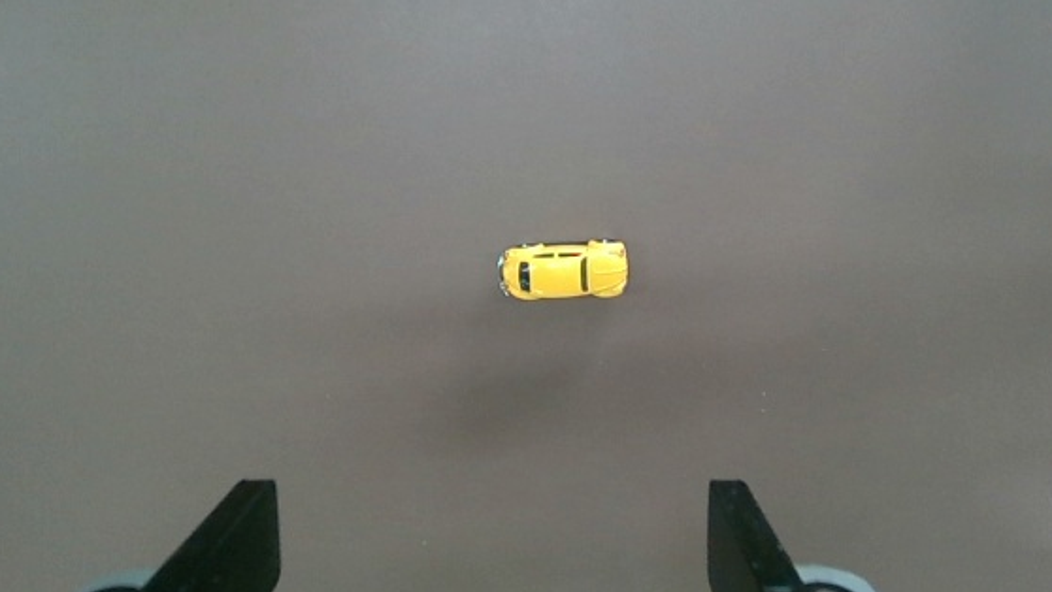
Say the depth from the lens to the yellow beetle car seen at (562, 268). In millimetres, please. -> Maybe 604 mm.
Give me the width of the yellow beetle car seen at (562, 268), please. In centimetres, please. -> I'd say 4.4 cm.
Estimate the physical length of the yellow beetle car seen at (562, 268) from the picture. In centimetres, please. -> Around 10.8 cm long.
